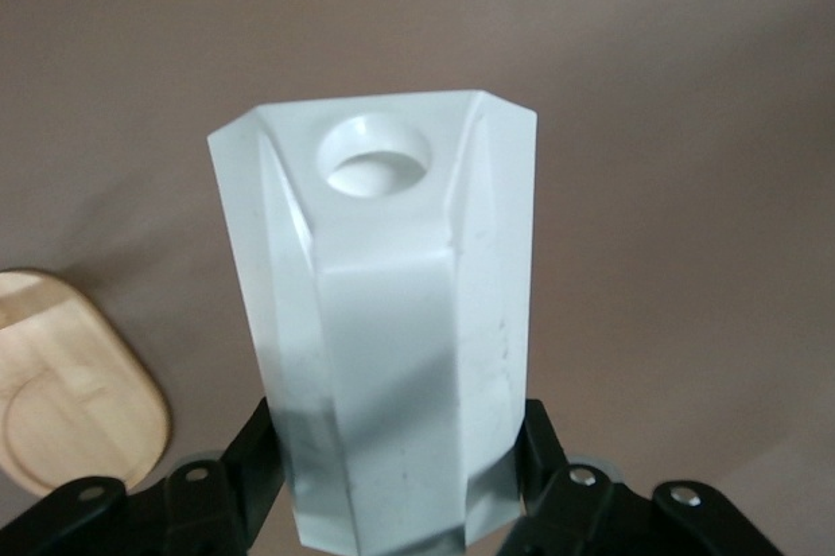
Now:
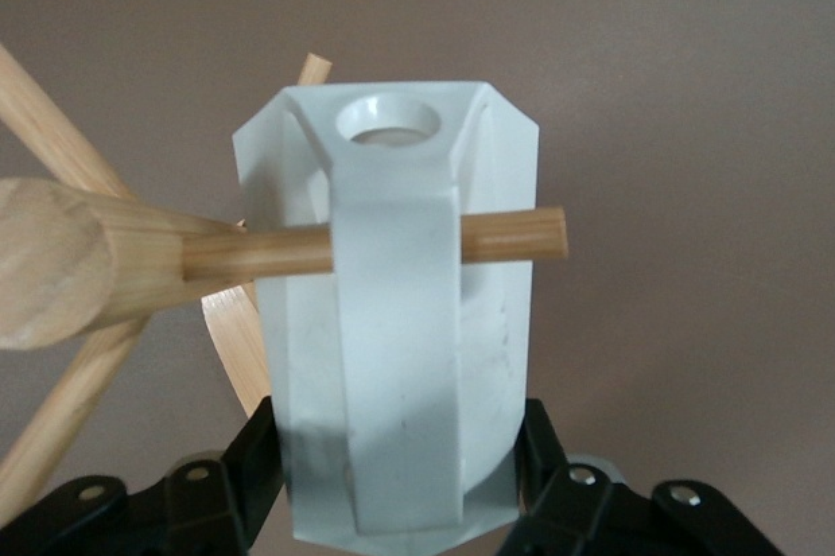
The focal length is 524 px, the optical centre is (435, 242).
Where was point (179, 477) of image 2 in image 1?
on the gripper
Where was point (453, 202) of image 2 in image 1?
moved
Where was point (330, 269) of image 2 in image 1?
moved
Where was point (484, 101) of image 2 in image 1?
moved
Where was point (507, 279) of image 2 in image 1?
moved
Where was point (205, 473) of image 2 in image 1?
on the gripper
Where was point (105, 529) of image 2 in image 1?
on the gripper
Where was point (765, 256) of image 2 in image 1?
hidden
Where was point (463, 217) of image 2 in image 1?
moved
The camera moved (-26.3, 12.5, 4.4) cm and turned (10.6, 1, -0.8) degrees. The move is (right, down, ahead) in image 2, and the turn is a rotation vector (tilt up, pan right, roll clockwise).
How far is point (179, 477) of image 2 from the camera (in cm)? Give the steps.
In image 1: it moves with the camera, so can't triangulate
Depth ≈ 11.0 cm
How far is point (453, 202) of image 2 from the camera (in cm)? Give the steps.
In image 1: it moved, so can't triangulate
Depth ≈ 9.4 cm
